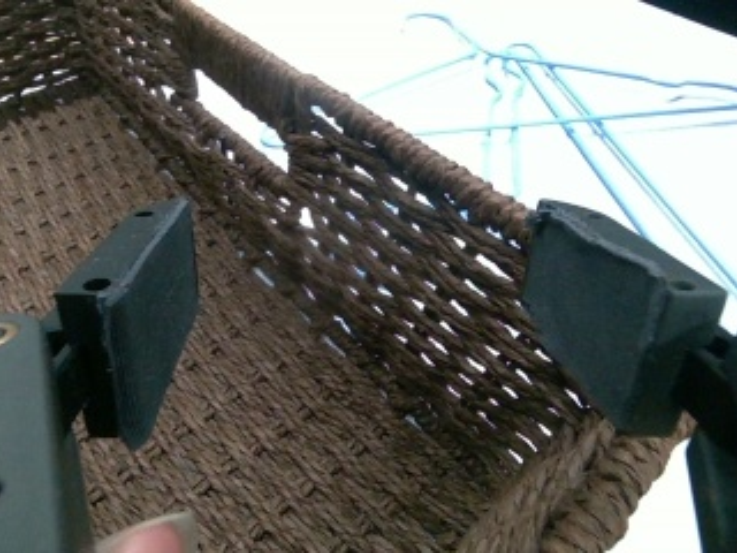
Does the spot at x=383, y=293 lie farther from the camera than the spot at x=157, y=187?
no
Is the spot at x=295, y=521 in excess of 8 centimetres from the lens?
yes
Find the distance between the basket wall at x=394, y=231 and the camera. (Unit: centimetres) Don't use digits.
eighteen centimetres
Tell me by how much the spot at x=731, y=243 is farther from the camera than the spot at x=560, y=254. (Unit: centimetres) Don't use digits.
twenty-two centimetres
